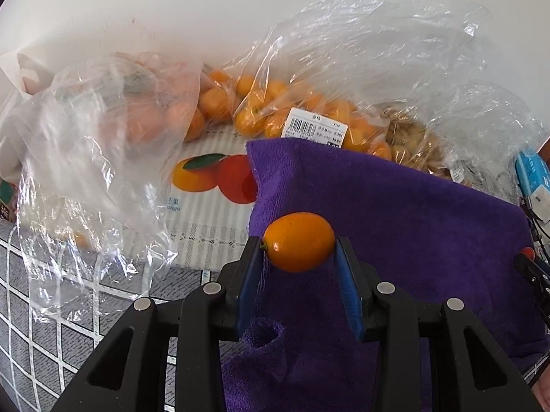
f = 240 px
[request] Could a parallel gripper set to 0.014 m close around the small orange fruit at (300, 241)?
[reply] no
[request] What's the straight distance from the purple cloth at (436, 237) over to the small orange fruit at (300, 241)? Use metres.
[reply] Close to 0.168 m.
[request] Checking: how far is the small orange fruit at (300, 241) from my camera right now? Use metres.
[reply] Roughly 0.107 m.
